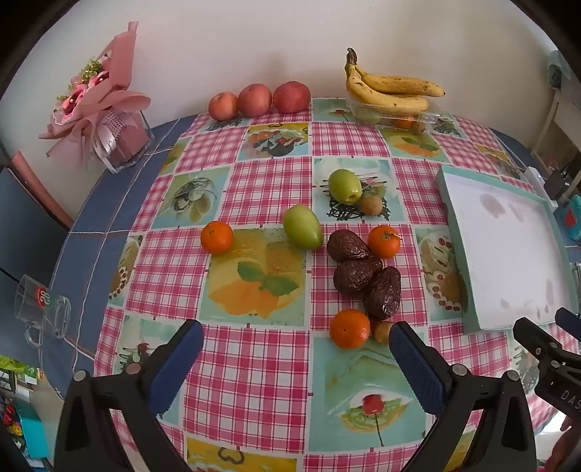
**quick q: point (363,135) farther from cam than point (354,397)?
Options: No | Yes**
Yes

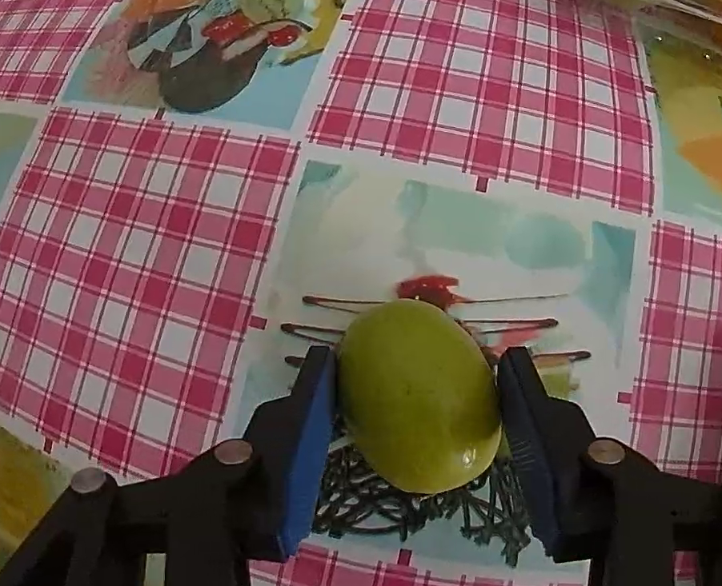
**quick q: the smooth green fruit located at (415,412) farther from cam than point (434,220)?
Options: Yes | No**
No

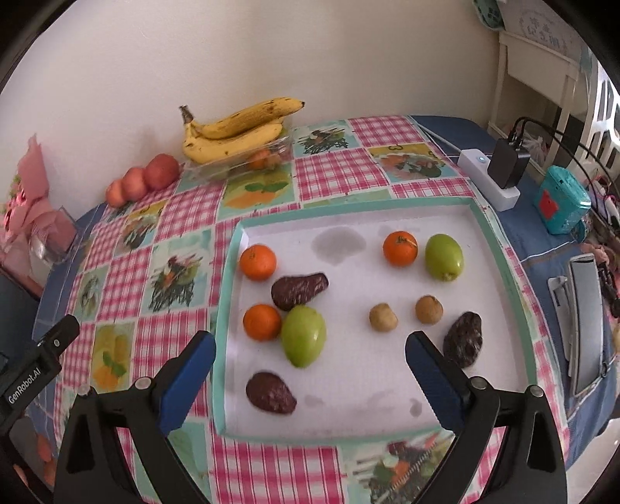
**quick q: point (428,159) farther from cam than the black plug located at (491,174)?
Options: Yes | No**
Yes

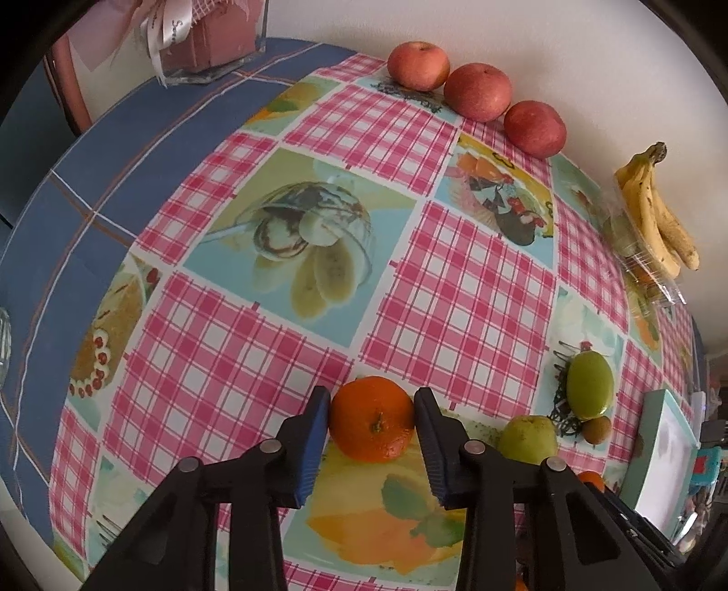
**quick q: point (541,379) farther from cam than point (149,249)?
Options: Yes | No**
Yes

